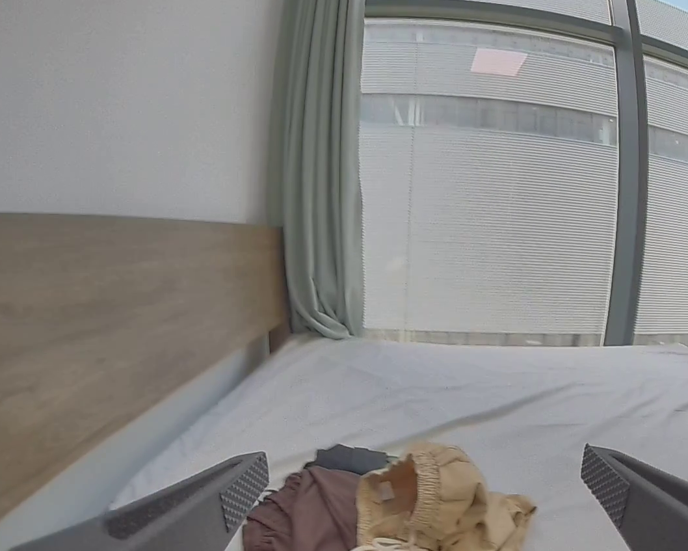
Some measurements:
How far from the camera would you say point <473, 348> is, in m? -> 1.34
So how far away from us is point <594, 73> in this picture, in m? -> 1.29
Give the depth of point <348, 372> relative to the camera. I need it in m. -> 1.10
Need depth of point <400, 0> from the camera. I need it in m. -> 1.39
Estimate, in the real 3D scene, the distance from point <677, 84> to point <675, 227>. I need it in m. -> 0.86
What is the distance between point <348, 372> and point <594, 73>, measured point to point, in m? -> 1.88
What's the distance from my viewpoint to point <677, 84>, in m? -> 1.13
